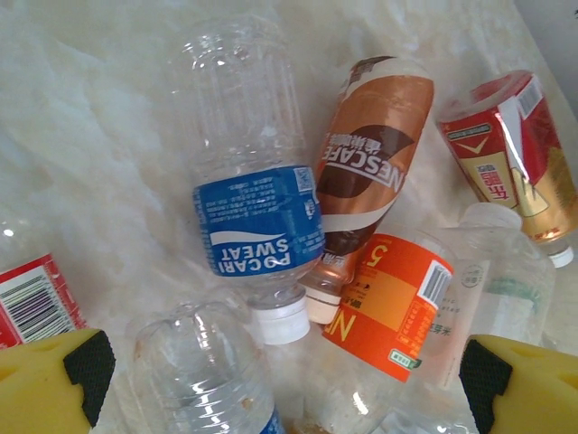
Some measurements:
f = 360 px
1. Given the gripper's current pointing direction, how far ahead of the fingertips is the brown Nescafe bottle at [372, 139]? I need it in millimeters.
133 millimeters
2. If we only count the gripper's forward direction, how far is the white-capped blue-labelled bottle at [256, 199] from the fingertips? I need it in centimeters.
8.0 centimeters
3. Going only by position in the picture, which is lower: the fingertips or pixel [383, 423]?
pixel [383, 423]
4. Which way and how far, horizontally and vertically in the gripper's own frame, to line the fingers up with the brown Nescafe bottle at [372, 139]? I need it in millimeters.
49 millimeters right / 24 millimeters up
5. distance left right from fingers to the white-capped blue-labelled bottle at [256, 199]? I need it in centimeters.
1.4 centimeters left
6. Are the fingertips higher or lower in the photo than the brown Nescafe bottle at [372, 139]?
lower
